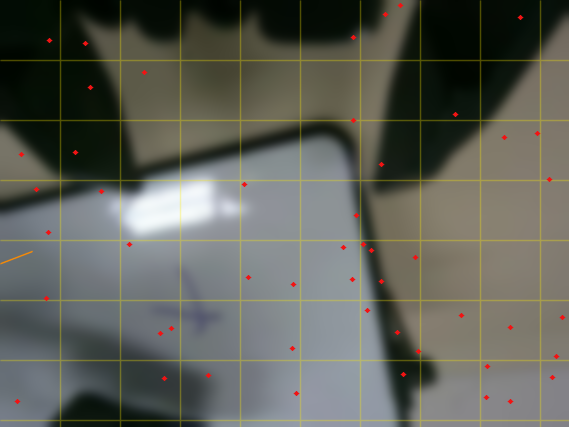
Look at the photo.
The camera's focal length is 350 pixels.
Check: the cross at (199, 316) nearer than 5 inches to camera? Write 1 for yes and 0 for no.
0

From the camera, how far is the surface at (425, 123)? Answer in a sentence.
The depth is 2.6 inches.

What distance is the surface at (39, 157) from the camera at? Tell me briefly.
Approximately 2.8 inches.

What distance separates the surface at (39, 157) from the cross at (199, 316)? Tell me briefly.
Somewhere around 4.7 inches.

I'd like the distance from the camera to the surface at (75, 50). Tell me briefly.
Somewhere near 2.9 inches.

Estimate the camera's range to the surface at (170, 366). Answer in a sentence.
That's 7.3 inches.

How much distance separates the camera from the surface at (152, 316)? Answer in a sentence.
It's 7.0 inches away.

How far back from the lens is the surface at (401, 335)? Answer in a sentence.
It's 7.3 inches away.

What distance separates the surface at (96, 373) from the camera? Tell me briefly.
Around 7.5 inches.

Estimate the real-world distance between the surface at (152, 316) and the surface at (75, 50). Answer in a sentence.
They're about 5.4 inches apart.

